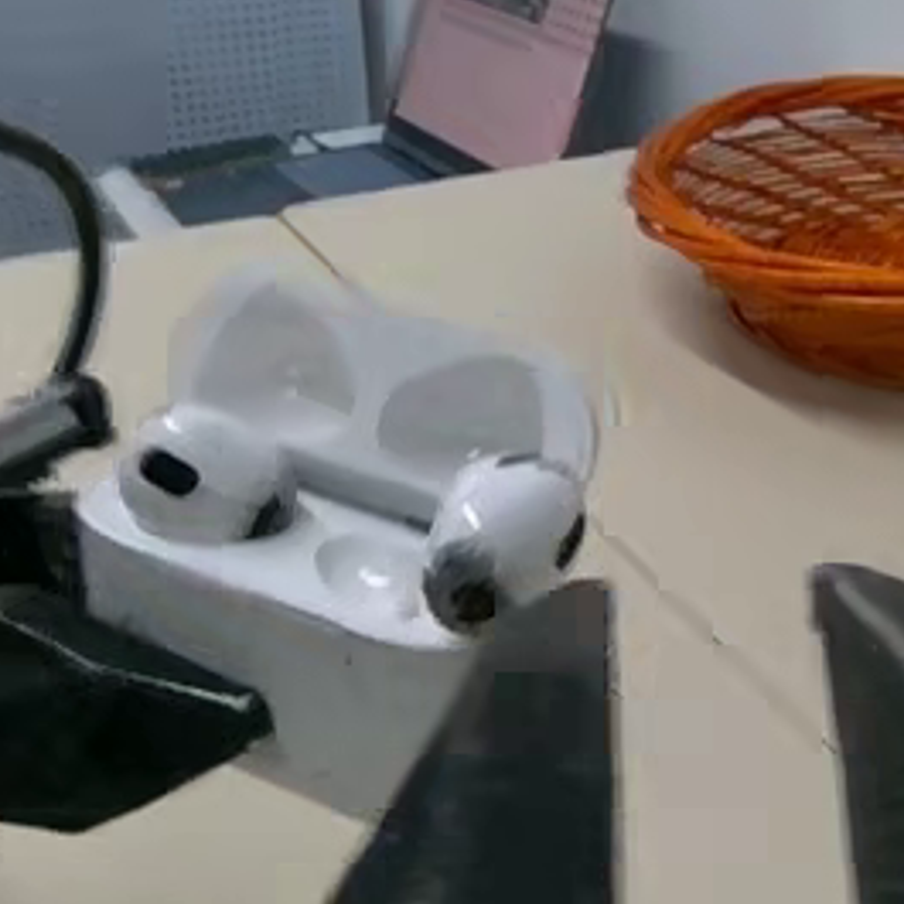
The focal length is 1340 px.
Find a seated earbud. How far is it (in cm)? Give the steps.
Position in the image: (206, 479)
Edge pixels: (121, 475), (291, 475)
Apparent span = 291 - 121 = 170 px
Physical span ≈ 2.0 cm
Distance = focal length × physical span / apparent span = 1340 × 2.0 / 170 = 15.8 cm
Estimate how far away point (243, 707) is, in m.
0.155
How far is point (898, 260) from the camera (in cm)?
67.4
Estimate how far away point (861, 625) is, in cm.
8.8
